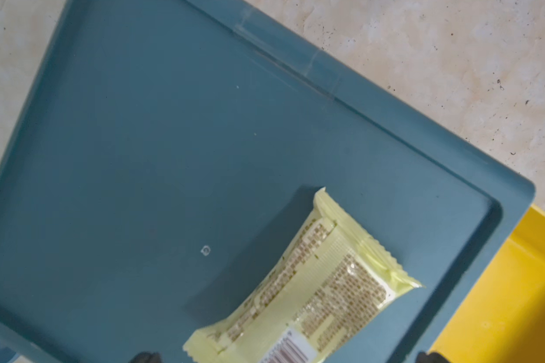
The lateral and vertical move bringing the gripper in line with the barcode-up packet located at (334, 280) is 22mm to the right and 9mm up.
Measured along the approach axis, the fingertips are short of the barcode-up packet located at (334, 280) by 25mm.
